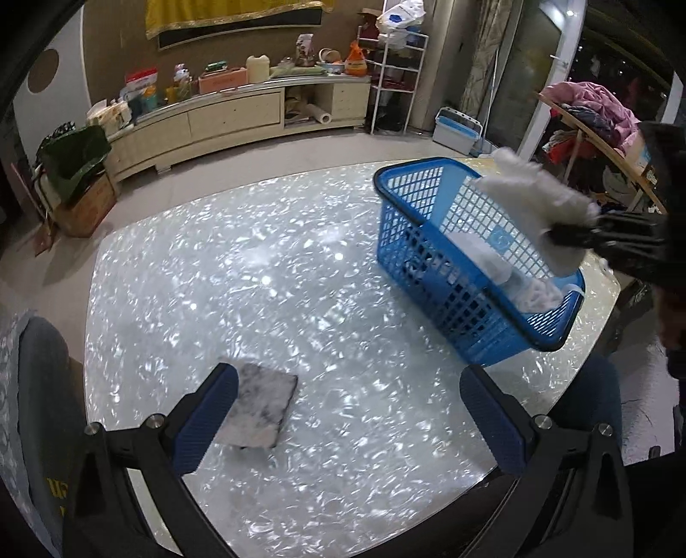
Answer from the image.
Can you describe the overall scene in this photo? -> A table with a shiny, pearly white covering fills the middle of a lived-in room, with a blue plastic basket holding white items and a folded grey-and-white patterned cloth on it. Dark gripper jaws show at the bottom, and another gripper at the right holds a white item over the basket. Behind the table are a long, low cabinet topped with assorted household items and a white rack.
Need depth of the basket at pixel (x=433, y=275) from the camera. Reply in plain English. -> From the viewpoint of this photo, the basket at pixel (x=433, y=275) is 26.7 centimetres away.
depth from camera for the cloth at pixel (x=536, y=202)
Reply in plain English. -> Relative to the camera, the cloth at pixel (x=536, y=202) sits at a depth of 14.6 centimetres.
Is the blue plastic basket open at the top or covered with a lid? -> Open at the top
How far away does the shiny white table at pixel (x=257, y=279) sit from the point where this was shot? Reply in plain English. -> The shiny white table at pixel (x=257, y=279) sits 33.6 centimetres from the camera.
